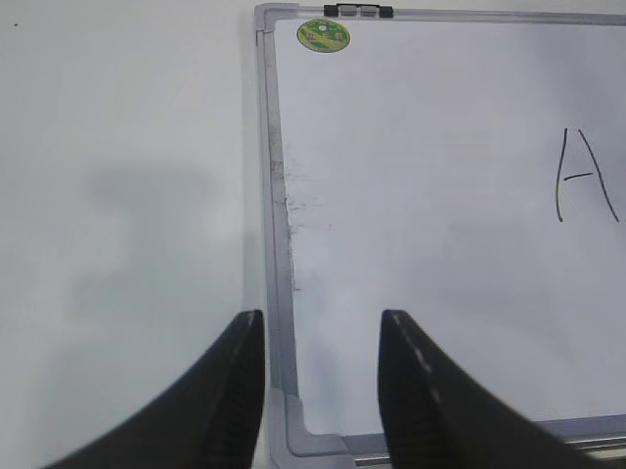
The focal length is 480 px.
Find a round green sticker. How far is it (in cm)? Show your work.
Position in the image: (318, 34)
Opposite edges: (297, 36), (349, 36)
Size in the image = 349 - 297 = 52 px
Real size ~ 5.4 cm
Depth = focal length * real size / size in the image = 480 * 5.4 / 52 = 49.8 cm
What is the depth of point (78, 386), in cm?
29.8
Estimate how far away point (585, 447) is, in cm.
29.1
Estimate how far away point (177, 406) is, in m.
0.08
